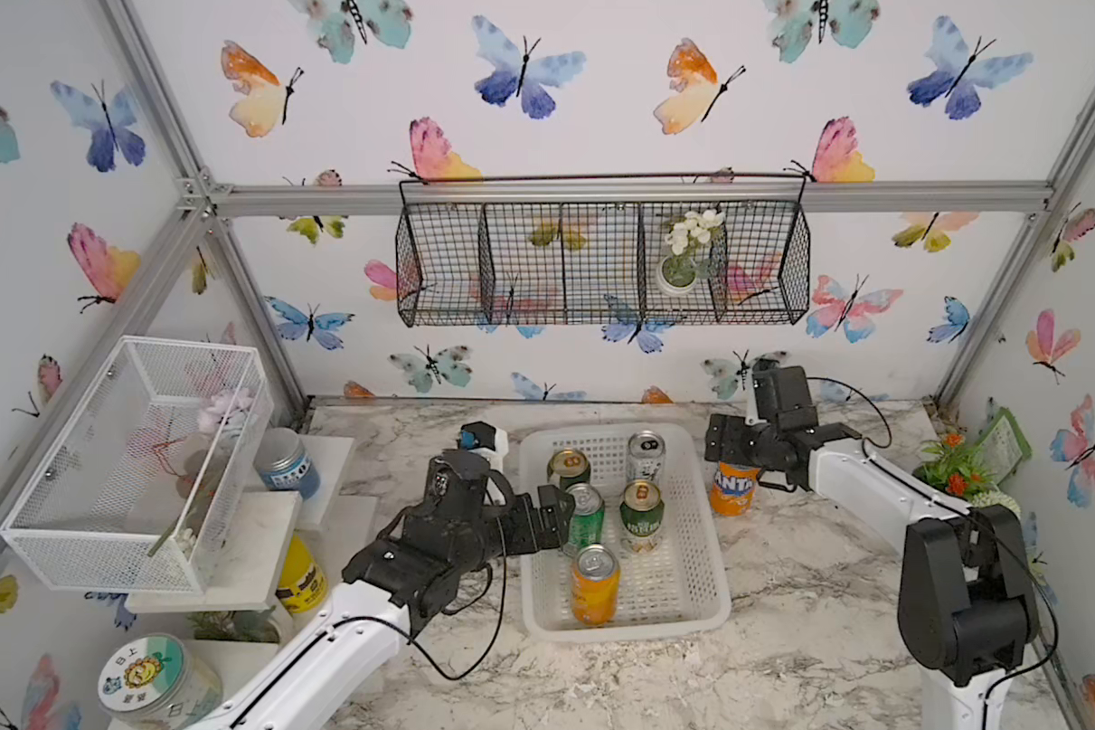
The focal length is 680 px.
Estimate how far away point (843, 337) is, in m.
1.154
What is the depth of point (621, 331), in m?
1.153
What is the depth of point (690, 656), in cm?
93.2
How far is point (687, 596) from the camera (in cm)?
97.0
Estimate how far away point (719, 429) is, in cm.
94.3
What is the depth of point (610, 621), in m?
0.961
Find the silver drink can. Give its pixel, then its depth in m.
(646, 449), 0.975 m
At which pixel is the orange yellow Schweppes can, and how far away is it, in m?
(596, 570), 0.886 m
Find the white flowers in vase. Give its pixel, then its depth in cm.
(677, 272), 97.6 cm
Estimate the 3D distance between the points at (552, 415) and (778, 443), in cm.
52.8
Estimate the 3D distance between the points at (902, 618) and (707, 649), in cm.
37.6
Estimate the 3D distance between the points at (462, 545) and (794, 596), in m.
0.552
